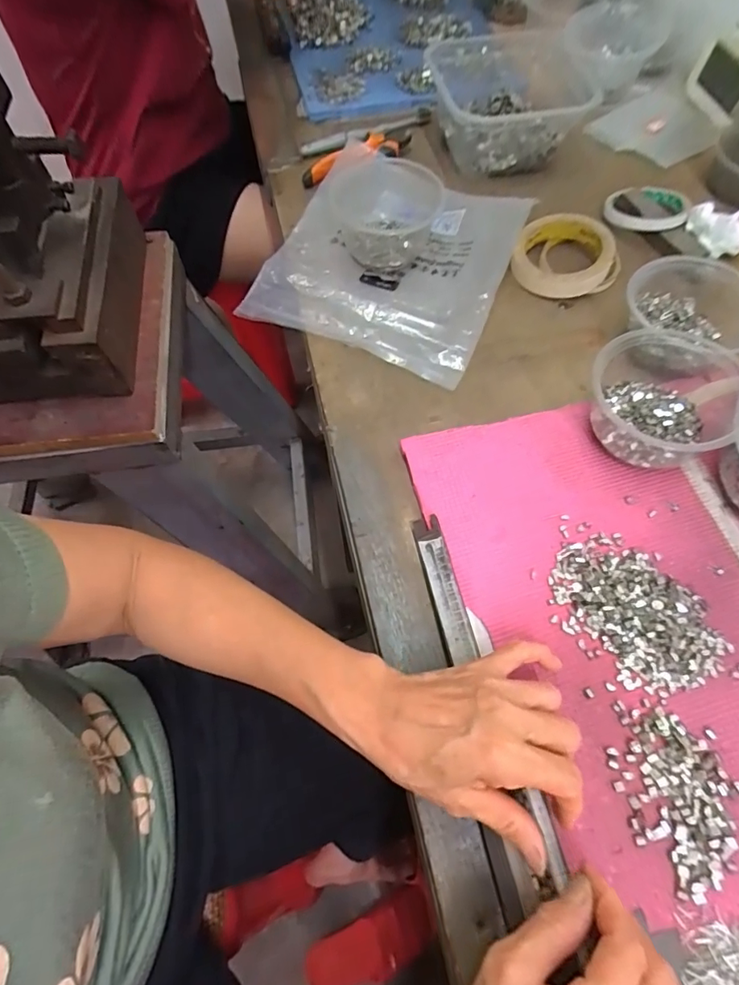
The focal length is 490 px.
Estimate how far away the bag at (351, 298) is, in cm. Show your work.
Edges: (264, 264), (479, 341)
Physical size ≈ 23.7 cm
Size in pixels = √((479 - 264)² + (341 - 264)²) = 228 px
Distance from the camera = focal length × physical size / size in pixels = 490 × 23.7 / 228 = 50.9 cm
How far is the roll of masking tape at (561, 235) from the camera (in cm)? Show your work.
Edges: (511, 256), (619, 256)
Physical size ≈ 11.3 cm
Size in pixels = 619 - 511 = 108 px
Distance from the camera = focal length × physical size / size in pixels = 490 × 11.3 / 108 = 51.3 cm
